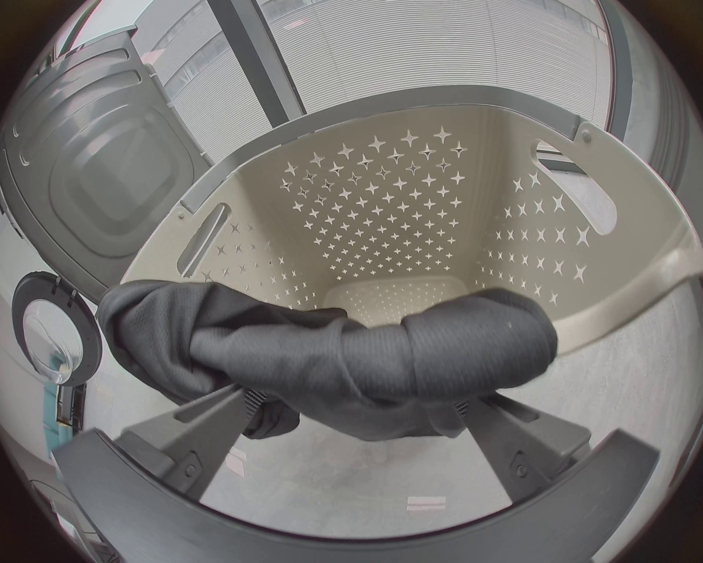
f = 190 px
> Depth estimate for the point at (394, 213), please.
285 millimeters
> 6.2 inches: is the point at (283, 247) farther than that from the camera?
Yes
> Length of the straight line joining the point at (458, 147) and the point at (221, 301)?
282 millimeters
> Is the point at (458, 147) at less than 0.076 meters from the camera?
No
